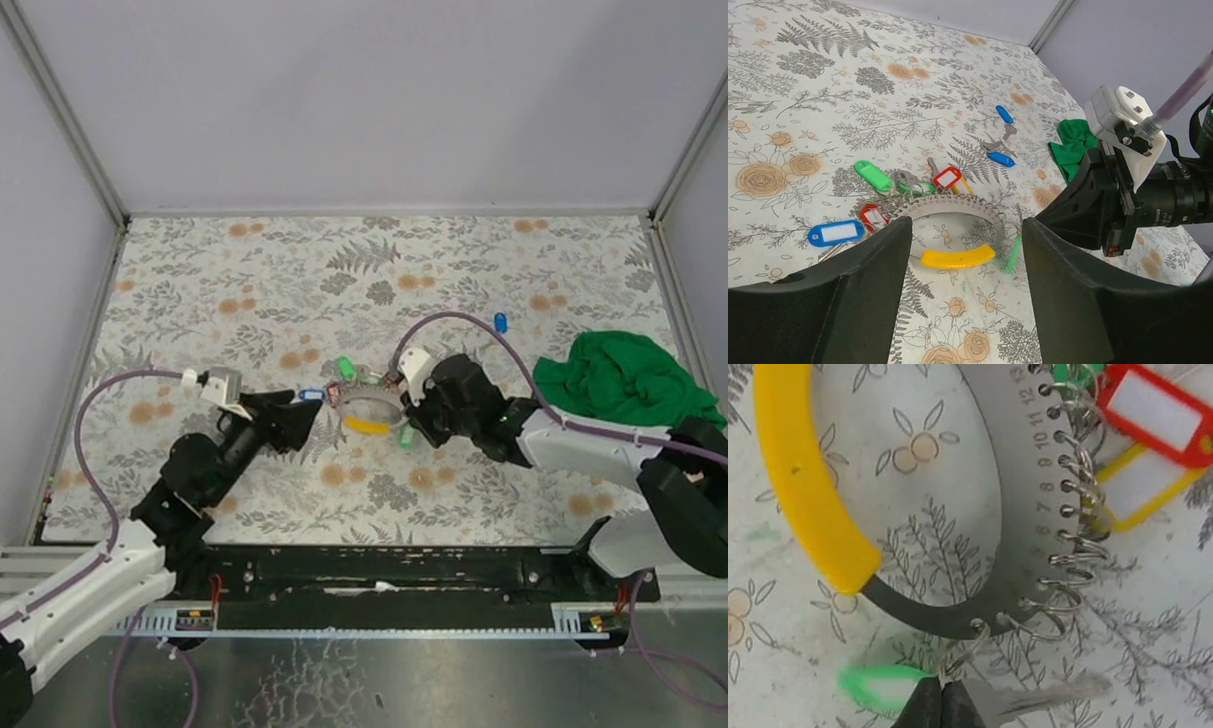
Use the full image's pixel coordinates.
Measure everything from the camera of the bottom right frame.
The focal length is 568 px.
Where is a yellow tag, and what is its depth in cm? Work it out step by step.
Location: (1134, 490)
Opposite edges: (1124, 452), (1162, 504)
Size in the image = sqrt((1162 - 1124)**2 + (504 - 452)**2) = 64 px
True size ~ 2.2 cm
Distance from the camera = focal length * true size / size in the image = 568 * 2.2 / 64 = 19.5 cm
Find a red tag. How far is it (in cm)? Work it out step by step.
Location: (1157, 413)
Opposite edges: (1143, 444), (1178, 387)
Size in the image = sqrt((1178 - 1143)**2 + (444 - 387)**2) = 67 px
True size ~ 2.2 cm
Distance from the camera = focal length * true size / size in the image = 568 * 2.2 / 67 = 18.7 cm
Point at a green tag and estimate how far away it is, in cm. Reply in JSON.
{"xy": [1070, 372], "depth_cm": 18.7}
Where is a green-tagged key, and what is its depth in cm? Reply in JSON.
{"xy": [883, 686], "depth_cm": 18.5}
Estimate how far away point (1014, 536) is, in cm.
17.3
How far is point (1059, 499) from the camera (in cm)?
16.7
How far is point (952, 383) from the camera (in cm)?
19.0
